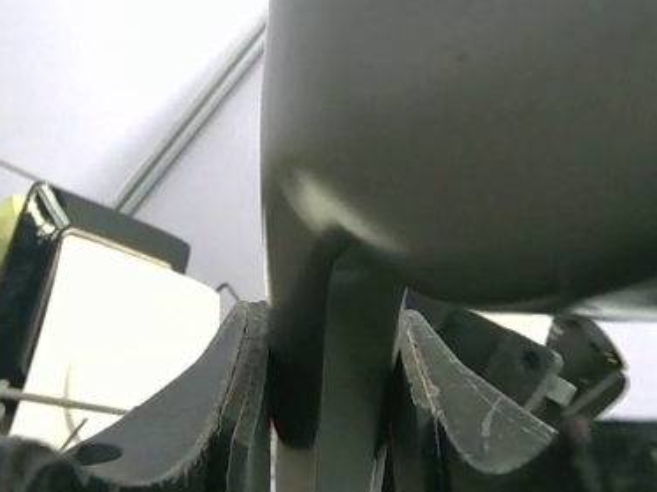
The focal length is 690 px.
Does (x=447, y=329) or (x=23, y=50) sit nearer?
(x=447, y=329)

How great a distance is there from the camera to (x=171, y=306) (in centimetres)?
69.4

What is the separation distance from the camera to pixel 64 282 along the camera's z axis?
599mm

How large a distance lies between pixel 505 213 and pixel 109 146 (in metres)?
0.942

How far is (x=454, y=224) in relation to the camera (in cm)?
8.0

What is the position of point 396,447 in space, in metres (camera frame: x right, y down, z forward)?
(0.011, 0.032, 0.112)

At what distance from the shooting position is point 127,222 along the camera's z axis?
2.414 ft

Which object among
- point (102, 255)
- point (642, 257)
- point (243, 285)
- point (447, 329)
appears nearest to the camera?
point (642, 257)

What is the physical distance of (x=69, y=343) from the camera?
0.597 metres

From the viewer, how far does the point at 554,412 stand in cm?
27.8

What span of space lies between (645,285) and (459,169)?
23mm

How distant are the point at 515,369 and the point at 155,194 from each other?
2.843 feet

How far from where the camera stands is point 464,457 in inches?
2.59

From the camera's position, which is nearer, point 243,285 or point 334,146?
point 334,146

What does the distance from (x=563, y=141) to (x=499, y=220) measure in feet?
0.038

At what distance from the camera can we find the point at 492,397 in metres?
0.091

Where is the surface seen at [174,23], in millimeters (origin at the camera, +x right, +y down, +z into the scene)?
(-196, -285, 880)

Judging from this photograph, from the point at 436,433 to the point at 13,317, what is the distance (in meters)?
0.601

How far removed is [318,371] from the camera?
0.371ft

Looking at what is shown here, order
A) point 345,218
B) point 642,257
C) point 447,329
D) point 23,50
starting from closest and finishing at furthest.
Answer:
point 642,257 < point 345,218 < point 447,329 < point 23,50

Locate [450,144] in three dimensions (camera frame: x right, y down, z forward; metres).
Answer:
(0.014, -0.011, 0.078)

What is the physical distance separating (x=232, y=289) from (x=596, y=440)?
3.096ft

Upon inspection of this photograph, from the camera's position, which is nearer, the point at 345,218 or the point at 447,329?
the point at 345,218
